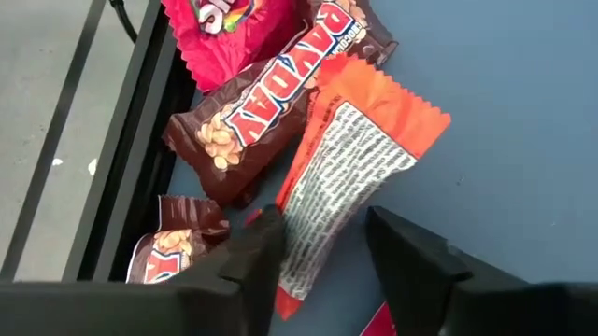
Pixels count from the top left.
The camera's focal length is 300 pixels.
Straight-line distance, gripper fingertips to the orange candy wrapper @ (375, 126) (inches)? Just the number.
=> 1.9
